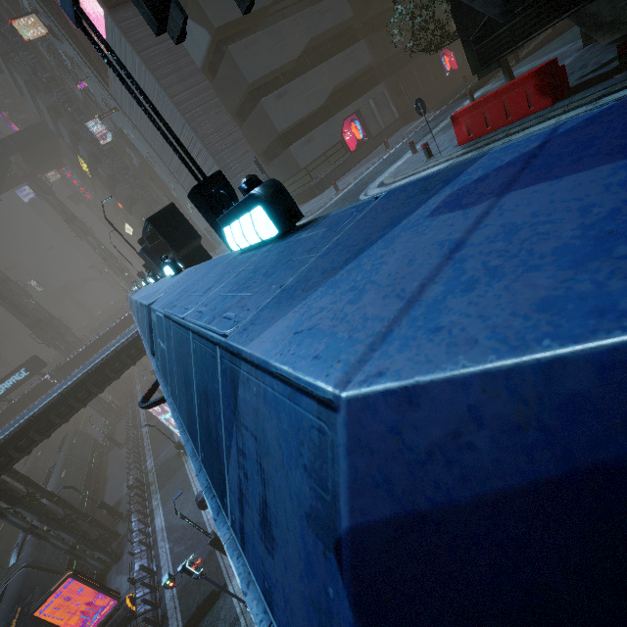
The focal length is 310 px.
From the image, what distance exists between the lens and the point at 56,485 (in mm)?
32094

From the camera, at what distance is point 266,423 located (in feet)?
3.14

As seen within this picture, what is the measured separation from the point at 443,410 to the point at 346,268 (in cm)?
71

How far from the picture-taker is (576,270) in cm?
51

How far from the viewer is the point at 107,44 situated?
172 inches

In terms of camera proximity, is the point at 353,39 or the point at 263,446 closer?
the point at 263,446

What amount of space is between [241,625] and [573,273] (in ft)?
67.6

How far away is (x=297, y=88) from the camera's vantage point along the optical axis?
2011 centimetres

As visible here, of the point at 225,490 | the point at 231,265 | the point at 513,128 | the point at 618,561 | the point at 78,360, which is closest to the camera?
the point at 618,561

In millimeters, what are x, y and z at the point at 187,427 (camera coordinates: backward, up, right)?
(-2449, -892, -984)

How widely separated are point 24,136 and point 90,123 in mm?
17599

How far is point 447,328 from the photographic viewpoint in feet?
1.89

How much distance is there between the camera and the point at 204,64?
66.4 feet

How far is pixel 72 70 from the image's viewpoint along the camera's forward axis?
3111 centimetres

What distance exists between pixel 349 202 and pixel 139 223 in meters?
45.9

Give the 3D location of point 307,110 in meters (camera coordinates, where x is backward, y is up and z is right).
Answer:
(-20.55, 13.32, -0.42)

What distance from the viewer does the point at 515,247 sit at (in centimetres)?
65

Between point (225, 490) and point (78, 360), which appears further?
point (78, 360)

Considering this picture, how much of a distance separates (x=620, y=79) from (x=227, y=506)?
10106 mm

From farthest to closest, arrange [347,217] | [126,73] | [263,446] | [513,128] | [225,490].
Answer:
[513,128] → [126,73] → [347,217] → [225,490] → [263,446]

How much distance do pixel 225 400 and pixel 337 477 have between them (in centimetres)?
84

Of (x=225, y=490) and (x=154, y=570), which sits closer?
(x=225, y=490)

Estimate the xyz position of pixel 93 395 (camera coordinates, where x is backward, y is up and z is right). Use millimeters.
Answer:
(-21562, -5626, -15127)
